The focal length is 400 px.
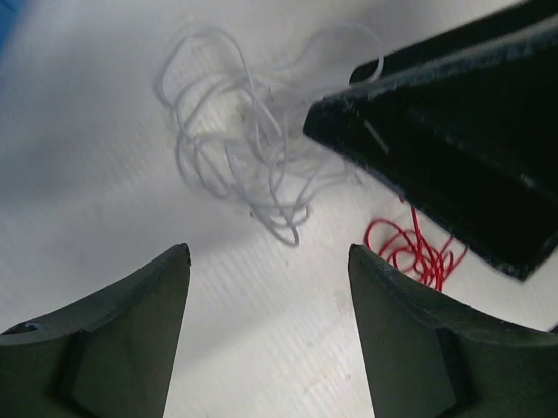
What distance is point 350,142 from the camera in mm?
130

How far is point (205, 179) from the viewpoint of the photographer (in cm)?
18.8

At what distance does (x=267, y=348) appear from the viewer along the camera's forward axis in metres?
0.216

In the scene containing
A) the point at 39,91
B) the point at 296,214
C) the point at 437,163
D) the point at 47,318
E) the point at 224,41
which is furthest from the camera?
the point at 296,214

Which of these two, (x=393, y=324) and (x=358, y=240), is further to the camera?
(x=358, y=240)

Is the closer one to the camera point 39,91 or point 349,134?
point 349,134

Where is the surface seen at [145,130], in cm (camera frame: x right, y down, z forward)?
(-6.0, -3.5, 17.5)

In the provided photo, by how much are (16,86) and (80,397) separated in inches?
5.55

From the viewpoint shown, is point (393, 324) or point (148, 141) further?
point (148, 141)

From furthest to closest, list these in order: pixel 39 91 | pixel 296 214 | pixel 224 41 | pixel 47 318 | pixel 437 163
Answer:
1. pixel 296 214
2. pixel 224 41
3. pixel 39 91
4. pixel 437 163
5. pixel 47 318

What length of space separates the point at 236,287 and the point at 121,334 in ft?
0.398

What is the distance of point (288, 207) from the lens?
0.670 feet

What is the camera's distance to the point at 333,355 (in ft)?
0.758

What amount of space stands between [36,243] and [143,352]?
0.104 m

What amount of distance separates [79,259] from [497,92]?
17.2 centimetres

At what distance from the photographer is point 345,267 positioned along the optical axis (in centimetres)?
22.2

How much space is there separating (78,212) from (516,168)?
0.545 ft

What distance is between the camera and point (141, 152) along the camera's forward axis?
17.6 cm

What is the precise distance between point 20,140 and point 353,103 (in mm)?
134

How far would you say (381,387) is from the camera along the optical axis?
10.7 centimetres

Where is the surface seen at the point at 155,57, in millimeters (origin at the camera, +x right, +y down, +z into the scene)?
(-54, -66, 170)

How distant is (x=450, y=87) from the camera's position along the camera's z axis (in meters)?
0.107

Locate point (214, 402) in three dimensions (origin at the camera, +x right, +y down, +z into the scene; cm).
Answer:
(-3.5, 10.4, 21.2)
